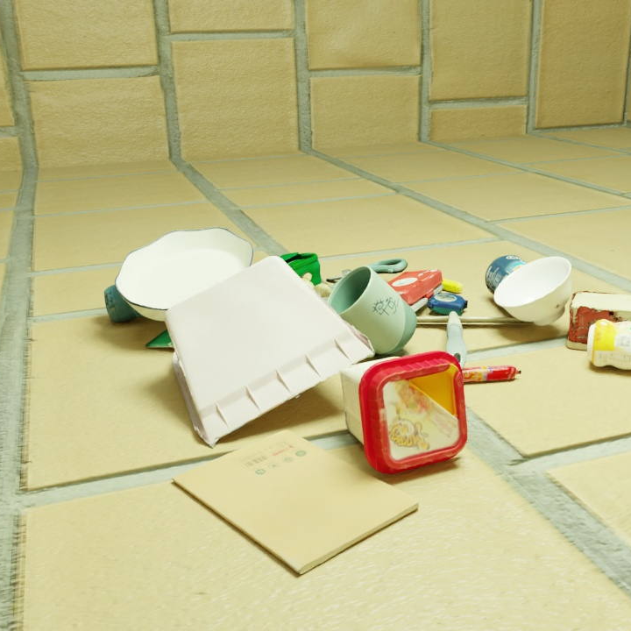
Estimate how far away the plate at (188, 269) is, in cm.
119.6
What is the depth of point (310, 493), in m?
0.777
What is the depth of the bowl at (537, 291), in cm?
116.6
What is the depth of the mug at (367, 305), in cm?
109.2
